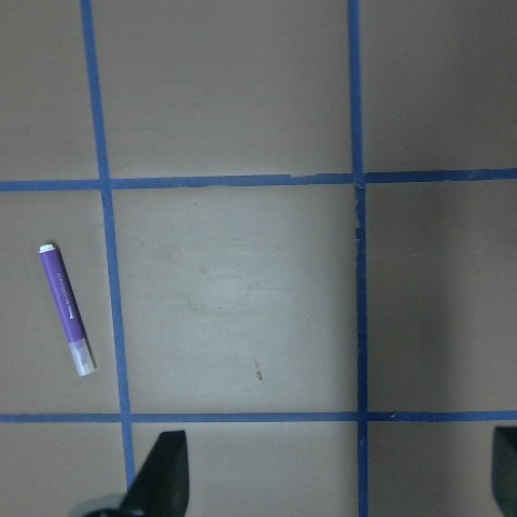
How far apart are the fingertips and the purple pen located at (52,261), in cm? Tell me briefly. Around 41.0 centimetres to the purple pen.
